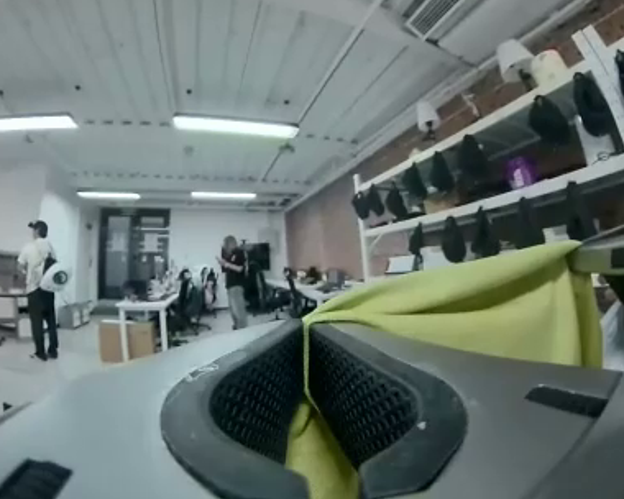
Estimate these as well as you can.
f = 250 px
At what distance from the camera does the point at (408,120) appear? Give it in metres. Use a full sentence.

The distance between the camera and the point at (408,120) comes out to 2.26 metres.

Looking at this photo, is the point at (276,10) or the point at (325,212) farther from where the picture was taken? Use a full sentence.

Ranking the point at (276,10) and the point at (325,212) by depth, the farther comes out as the point at (325,212).

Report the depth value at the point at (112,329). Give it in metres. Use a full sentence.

From where the picture was taken, the point at (112,329) is about 2.47 metres away.

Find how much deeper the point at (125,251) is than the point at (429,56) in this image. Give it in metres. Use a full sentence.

The point at (125,251) is more remote from the camera than the point at (429,56) by 3.07 metres.

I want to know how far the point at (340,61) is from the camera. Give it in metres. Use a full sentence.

The camera is separated from the point at (340,61) by 1.74 metres.

